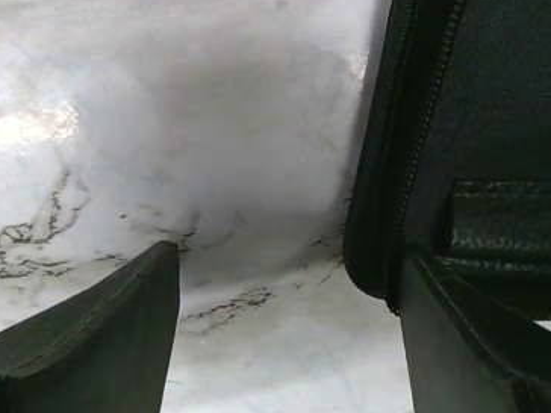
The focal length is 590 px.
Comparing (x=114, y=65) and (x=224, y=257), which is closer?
(x=114, y=65)

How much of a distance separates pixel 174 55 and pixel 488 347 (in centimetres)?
8.8

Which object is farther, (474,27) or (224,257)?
(224,257)

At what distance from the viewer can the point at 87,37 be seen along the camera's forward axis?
0.413 ft

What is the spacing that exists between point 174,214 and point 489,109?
8.1 cm

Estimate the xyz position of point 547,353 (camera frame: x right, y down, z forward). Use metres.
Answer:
(0.036, 0.019, 0.077)

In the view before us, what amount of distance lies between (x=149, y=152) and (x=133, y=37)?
0.089ft

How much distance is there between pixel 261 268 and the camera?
161 millimetres

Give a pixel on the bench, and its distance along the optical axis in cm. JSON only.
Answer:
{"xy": [97, 38], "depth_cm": 12.6}

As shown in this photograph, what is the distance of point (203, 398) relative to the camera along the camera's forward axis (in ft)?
0.60

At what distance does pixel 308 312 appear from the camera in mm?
170

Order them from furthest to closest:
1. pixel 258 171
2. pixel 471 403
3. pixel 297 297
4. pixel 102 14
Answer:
pixel 297 297 → pixel 258 171 → pixel 102 14 → pixel 471 403

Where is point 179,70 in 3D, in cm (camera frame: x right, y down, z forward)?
(-2.1, -3.0, 13.1)

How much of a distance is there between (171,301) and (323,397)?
0.07 m

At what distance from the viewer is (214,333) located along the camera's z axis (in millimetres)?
170

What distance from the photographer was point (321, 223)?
15.5 cm

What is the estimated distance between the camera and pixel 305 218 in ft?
0.51

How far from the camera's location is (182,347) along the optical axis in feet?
0.56
